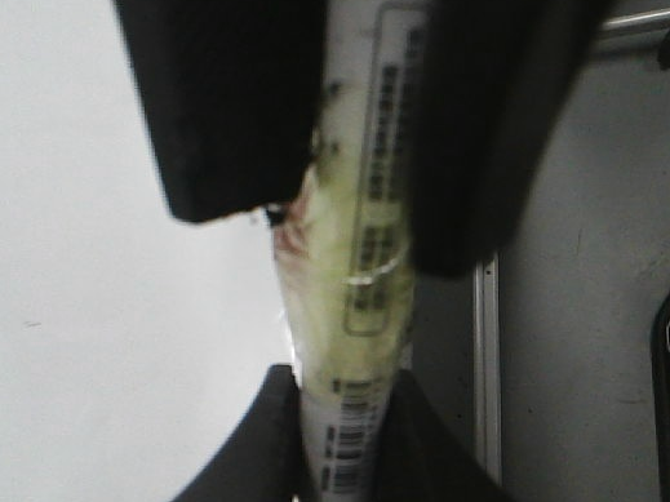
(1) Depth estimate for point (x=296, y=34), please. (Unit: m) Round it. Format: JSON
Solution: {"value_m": 0.06}
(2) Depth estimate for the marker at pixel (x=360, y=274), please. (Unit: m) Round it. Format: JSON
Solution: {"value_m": 0.08}
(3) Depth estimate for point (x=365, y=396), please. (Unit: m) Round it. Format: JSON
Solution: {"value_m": 0.09}
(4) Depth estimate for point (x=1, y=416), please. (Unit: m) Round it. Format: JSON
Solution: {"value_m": 0.18}
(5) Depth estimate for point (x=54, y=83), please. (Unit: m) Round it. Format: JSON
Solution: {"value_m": 0.21}
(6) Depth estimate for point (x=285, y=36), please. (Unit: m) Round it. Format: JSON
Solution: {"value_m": 0.06}
